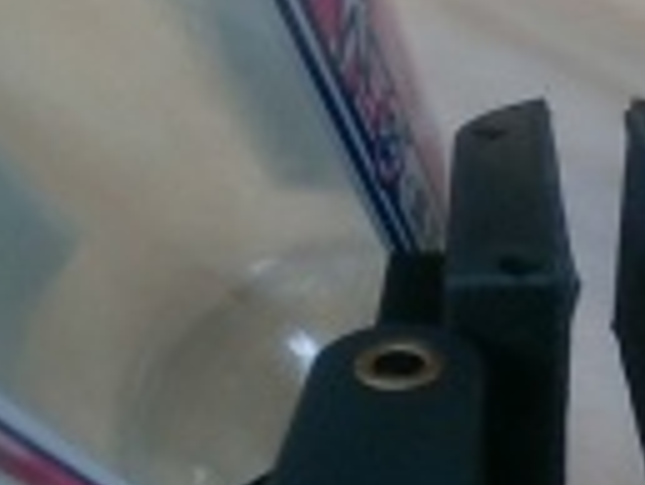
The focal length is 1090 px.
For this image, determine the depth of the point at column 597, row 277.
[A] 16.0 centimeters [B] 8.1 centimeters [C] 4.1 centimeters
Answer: A
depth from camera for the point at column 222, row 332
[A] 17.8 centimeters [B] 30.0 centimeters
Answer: A
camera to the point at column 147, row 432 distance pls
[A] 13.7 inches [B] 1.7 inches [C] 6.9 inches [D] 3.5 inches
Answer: C
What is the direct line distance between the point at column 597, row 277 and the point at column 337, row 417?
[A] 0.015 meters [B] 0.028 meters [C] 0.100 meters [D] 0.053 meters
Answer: C
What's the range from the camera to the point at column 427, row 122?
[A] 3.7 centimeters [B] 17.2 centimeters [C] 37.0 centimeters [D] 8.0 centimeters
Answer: B
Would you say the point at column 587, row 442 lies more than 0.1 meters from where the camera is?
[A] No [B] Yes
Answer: B
